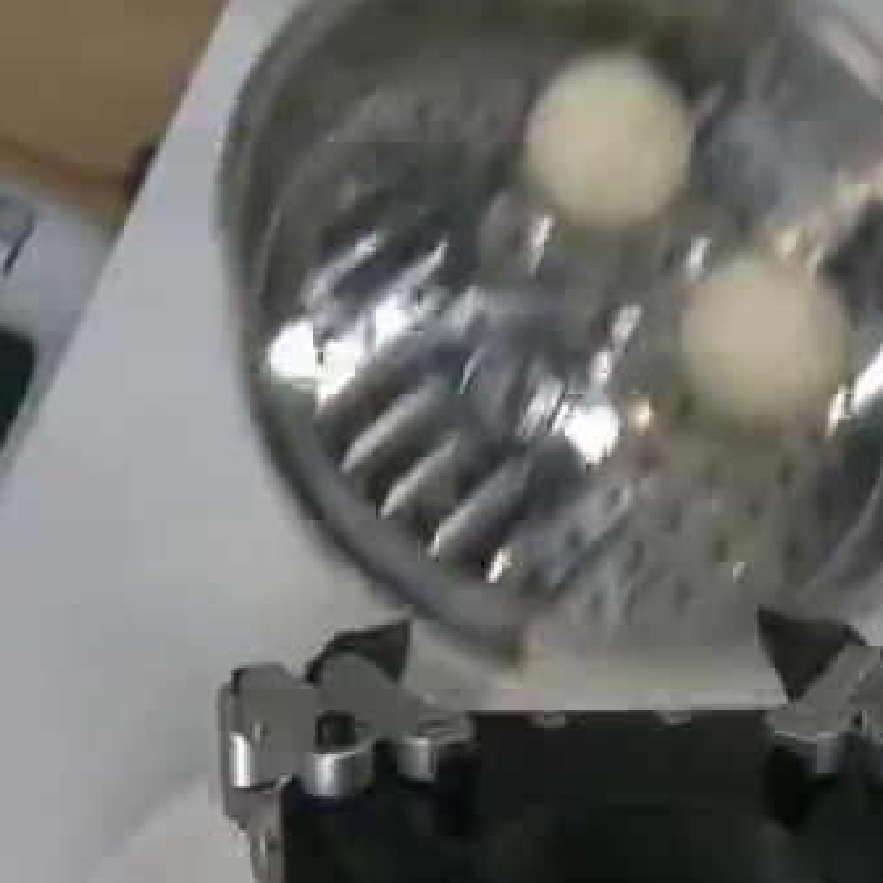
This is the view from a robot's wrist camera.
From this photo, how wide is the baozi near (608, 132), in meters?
roughly 0.070 meters
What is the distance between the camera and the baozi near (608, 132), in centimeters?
roughly 35.3 centimeters
